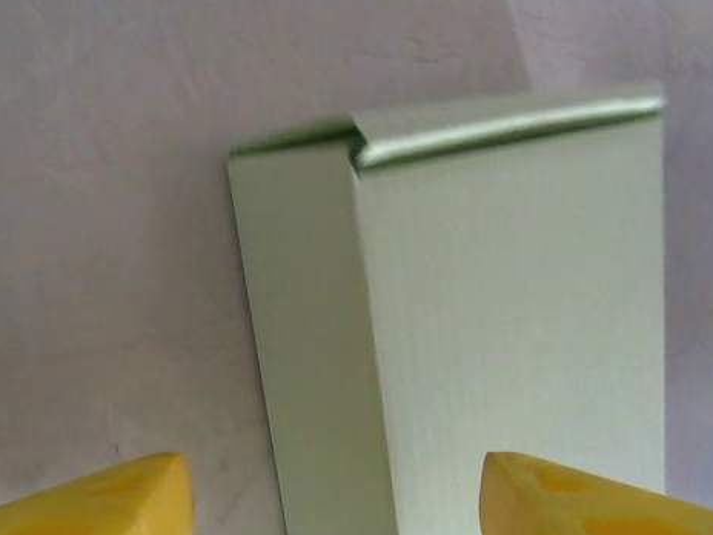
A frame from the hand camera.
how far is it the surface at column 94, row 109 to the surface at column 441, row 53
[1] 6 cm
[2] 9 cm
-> 2
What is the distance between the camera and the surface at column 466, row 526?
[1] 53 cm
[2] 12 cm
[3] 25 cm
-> 2
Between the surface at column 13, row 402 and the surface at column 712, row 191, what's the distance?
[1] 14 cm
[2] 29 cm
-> 2
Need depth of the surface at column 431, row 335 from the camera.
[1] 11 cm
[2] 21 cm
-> 1
